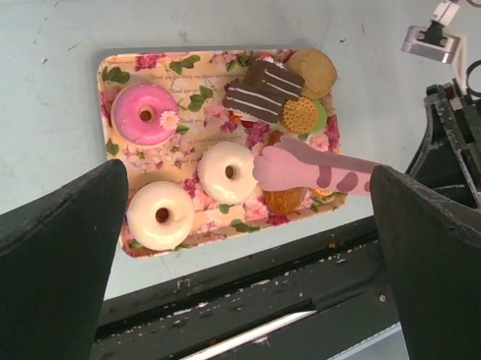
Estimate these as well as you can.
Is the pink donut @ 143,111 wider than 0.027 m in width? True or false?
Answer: True
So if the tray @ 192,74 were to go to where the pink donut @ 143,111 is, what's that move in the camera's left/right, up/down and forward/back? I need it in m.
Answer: Left 0.045 m, down 0.045 m and back 0.045 m
